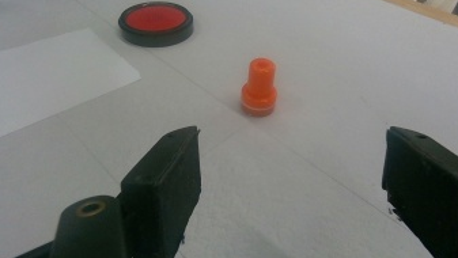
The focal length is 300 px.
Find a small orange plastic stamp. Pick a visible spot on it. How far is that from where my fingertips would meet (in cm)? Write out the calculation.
Where the fingertips would meet: pixel (288, 152), depth ≈ 11.2 cm
Small orange plastic stamp: pixel (260, 87), depth ≈ 20.1 cm
Forward = object depth - fingertip depth = 20.1 - 11.2 = 8.9 cm
Right of the fingertips ≈ -1.2 cm
Down from the fingertips ≈ -3.8 cm
Straight-line distance = √(forward² + right² + down²) = √(8.9² + (-1.2)² + (-3.8)²) = 9.8 cm
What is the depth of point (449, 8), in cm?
192.4
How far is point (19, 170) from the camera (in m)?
0.169
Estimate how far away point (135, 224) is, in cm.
6.8
